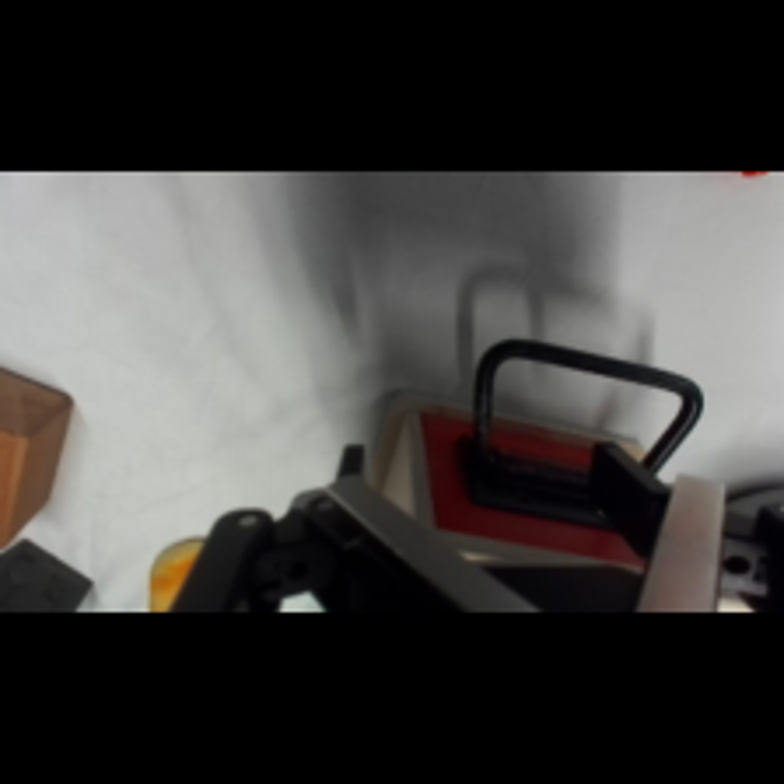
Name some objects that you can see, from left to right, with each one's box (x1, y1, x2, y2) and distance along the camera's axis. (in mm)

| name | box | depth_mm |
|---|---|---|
| brown wooden box | [0, 371, 74, 550] | 209 |
| yellow container | [150, 539, 203, 612] | 275 |
| red object | [420, 413, 644, 567] | 170 |
| black metal handle | [476, 340, 704, 472] | 194 |

